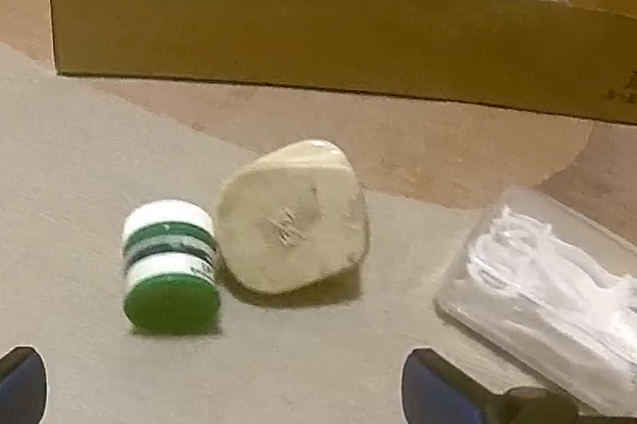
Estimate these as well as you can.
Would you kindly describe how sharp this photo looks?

The photo looks rather soft and slightly blurry, with little fine detail.

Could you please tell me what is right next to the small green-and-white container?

A cream-coloured, rounded blocky object is just to the right of it.

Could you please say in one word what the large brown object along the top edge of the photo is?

Box

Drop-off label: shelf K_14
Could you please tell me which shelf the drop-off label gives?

Shelf K_14

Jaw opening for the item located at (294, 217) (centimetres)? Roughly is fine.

~5 cm

